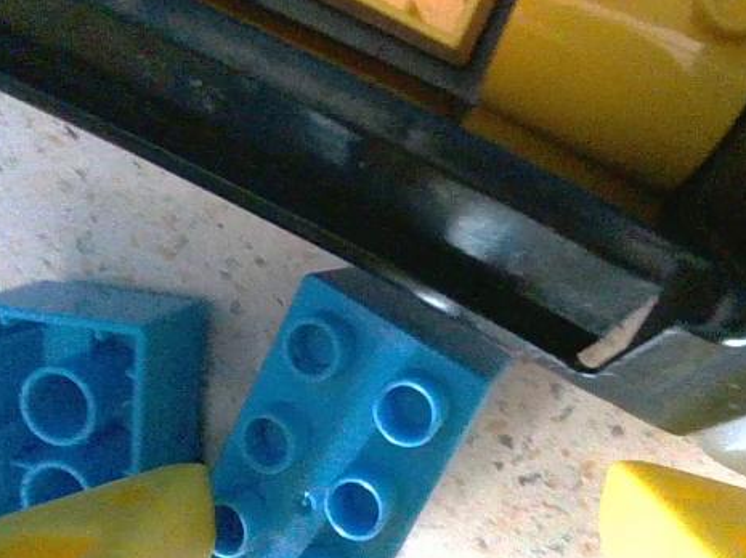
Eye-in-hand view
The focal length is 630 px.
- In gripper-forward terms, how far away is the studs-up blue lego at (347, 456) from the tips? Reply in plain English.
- Ignoring sideways offset, the studs-up blue lego at (347, 456) is ahead of the fingertips along the approach axis by 5 mm.
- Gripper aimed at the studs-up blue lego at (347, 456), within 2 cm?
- yes
